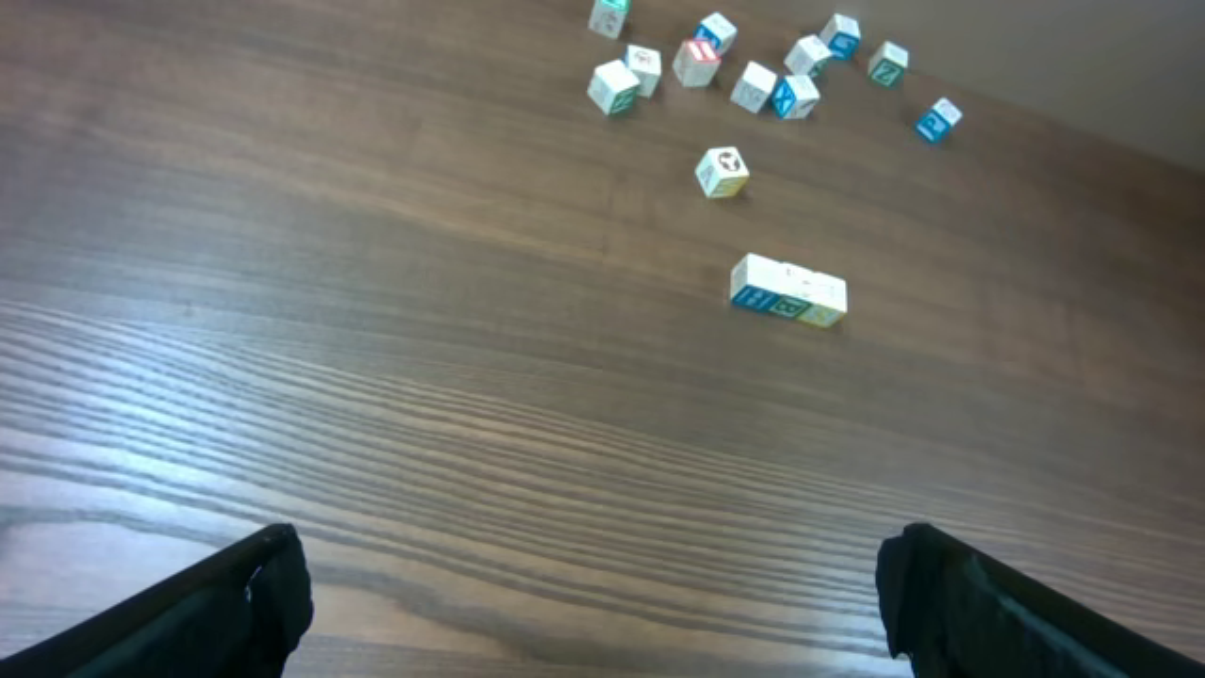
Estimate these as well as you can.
1 inch wide hole, the W-marked cube seen at (612,91) pass or not
Answer yes or no.

no

If I'm looking through this camera, how far away is the W-marked cube seen at (612,91)? A rough figure will do.

21 inches

